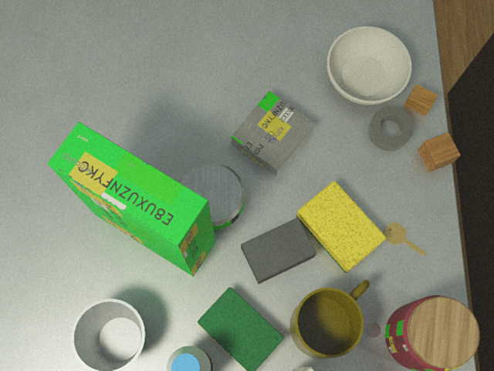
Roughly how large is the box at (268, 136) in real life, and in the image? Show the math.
True size ≈ 8.8 cm
Opposite edges: (252, 158), (292, 107)
Size in pixels = √((292 - 252)² + (158 - 107)²) = 65 px
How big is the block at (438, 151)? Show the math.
True size ≈ 4.5 cm
Opposite edges: (423, 159), (454, 144)
Size in pixels = √((454 - 423)² + (159 - 144)²) = 34 px
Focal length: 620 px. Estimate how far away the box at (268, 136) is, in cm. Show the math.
Distance from the camera = focal length · true size / size in pixels = 620 · 8.8 / 65 = 83.9 cm
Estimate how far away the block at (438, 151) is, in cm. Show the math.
Distance from the camera = focal length · true size / size in pixels = 620 · 4.5 / 34 = 82.1 cm
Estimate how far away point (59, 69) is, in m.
0.891
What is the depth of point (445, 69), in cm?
193.1
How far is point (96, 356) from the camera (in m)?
0.751
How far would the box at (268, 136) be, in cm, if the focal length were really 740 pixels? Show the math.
Distance from the camera = focal length · true size / size in pixels = 740 · 8.8 / 65 = 100.2 cm
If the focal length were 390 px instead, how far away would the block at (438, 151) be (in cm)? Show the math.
Distance from the camera = focal length · true size / size in pixels = 390 · 4.5 / 34 = 51.6 cm
